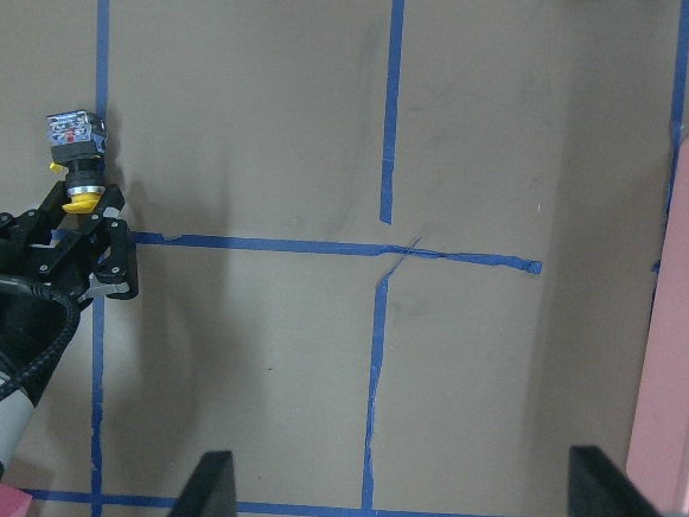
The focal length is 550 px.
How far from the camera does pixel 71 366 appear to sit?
1.620 feet

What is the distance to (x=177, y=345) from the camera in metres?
0.488

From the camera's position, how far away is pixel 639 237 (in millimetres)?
462

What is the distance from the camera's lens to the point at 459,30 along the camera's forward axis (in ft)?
1.474

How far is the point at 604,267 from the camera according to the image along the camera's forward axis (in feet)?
1.527

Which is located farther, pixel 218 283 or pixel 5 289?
pixel 218 283

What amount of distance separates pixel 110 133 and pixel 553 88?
0.373m

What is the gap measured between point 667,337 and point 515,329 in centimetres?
11.9

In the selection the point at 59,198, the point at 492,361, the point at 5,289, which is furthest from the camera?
the point at 492,361

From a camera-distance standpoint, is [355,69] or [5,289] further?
[355,69]

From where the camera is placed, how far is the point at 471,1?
1.465ft

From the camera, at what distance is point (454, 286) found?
47.3cm

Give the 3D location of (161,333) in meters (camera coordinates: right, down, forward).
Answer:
(-0.160, 0.066, 0.487)

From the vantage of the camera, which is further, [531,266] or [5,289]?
[531,266]

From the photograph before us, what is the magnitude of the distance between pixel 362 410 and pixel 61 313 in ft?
0.844

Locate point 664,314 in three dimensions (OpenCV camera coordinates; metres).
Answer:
(0.265, 0.047, 0.444)

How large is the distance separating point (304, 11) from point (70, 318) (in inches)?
11.69

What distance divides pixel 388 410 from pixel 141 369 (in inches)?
8.74

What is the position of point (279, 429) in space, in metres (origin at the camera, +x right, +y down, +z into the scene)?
(-0.058, 0.153, 0.493)

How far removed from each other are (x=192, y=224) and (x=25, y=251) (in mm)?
136

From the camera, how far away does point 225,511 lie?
0.136 metres

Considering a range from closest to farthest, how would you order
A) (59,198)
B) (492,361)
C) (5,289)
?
(5,289), (59,198), (492,361)

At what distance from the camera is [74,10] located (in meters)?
0.456
